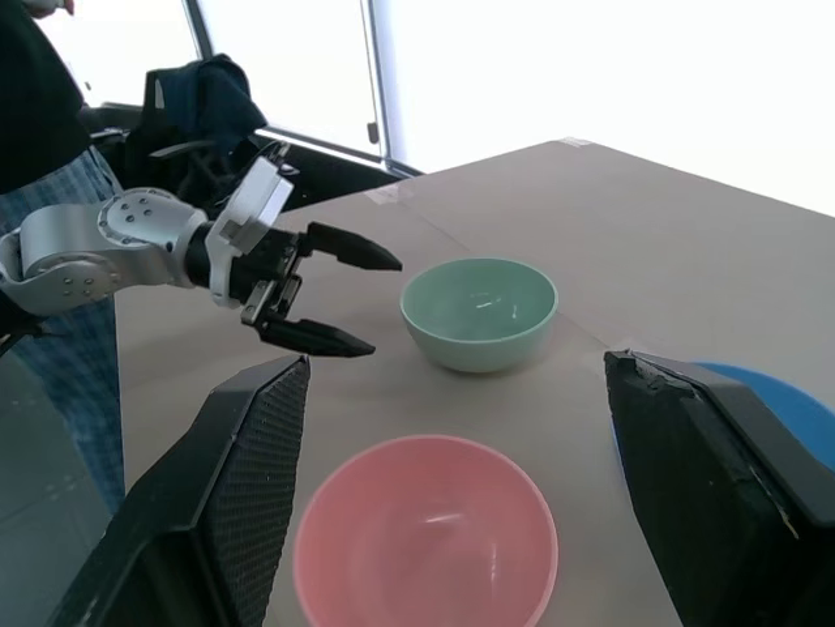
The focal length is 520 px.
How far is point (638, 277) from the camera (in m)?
0.523
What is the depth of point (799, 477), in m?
0.059
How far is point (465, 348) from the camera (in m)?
0.396
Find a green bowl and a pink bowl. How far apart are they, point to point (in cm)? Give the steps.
Green bowl: at (476, 314), depth ~ 47.3 cm
Pink bowl: at (431, 532), depth ~ 31.1 cm
Gap in the image plane ~ 14.1 cm
Depth gap = 47.3 - 31.1 = 16.2 cm
Total distance = sqrt(gap in the image plane**2 + depth gap**2) = sqrt(14.1**2 + 16.2**2) = 21.5 cm
